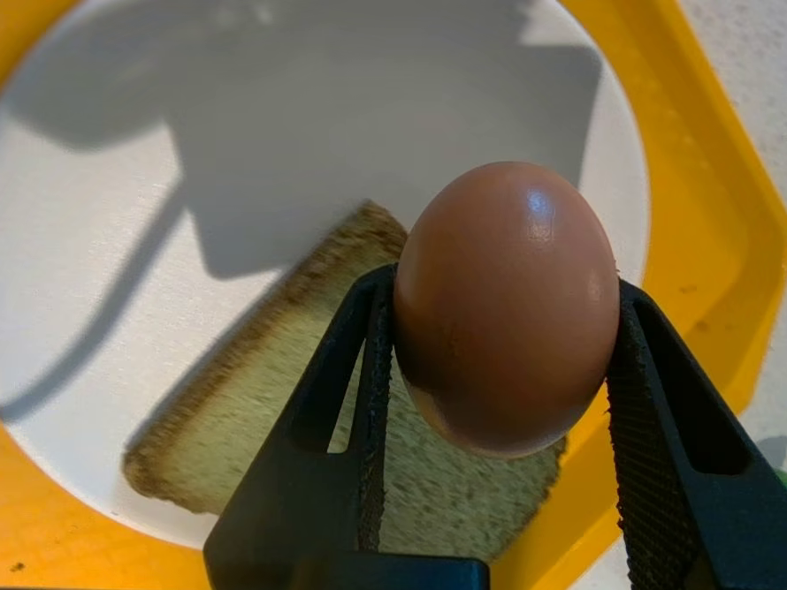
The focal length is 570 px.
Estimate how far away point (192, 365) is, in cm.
16.1
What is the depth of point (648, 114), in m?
0.195
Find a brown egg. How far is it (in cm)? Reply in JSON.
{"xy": [507, 279], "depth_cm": 9.5}
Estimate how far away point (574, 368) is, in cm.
9.9
